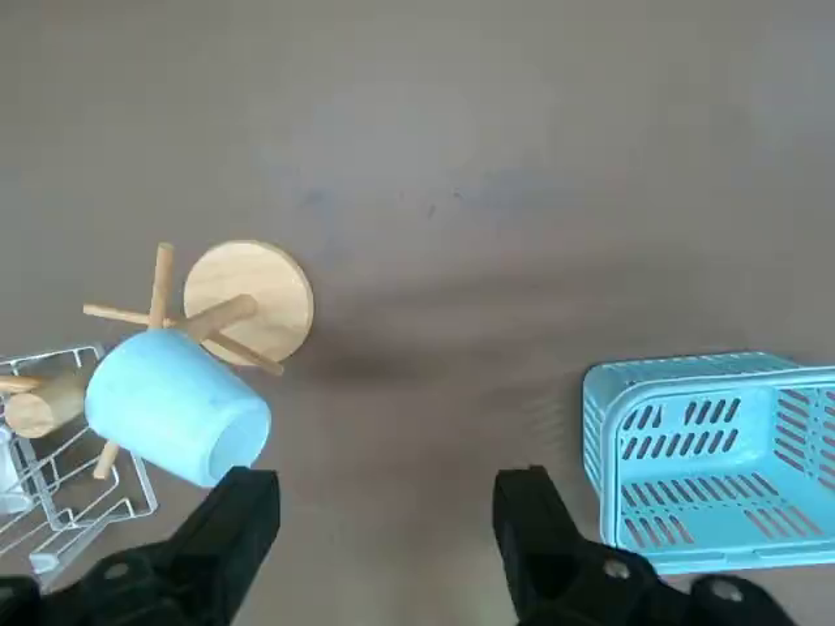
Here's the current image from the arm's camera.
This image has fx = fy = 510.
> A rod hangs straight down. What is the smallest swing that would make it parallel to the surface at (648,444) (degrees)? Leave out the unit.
89
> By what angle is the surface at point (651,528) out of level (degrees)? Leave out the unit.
82
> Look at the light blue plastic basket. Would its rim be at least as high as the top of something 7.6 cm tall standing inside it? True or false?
True.
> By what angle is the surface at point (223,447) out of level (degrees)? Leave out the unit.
69
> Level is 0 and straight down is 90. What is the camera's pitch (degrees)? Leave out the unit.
79
